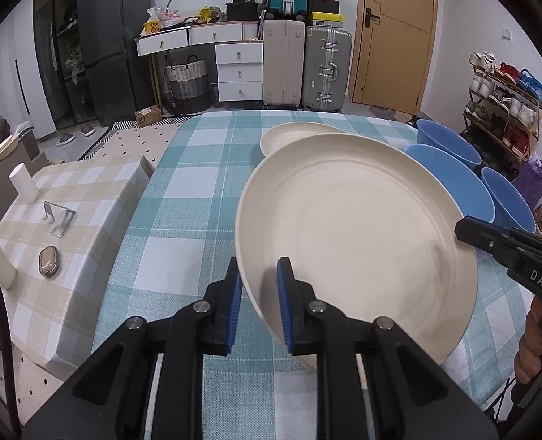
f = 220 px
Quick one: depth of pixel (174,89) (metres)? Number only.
1.75

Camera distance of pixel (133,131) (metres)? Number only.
1.73

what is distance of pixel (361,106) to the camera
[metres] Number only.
2.28

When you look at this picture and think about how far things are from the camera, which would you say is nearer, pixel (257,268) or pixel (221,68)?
pixel (257,268)

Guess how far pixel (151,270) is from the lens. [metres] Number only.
0.27

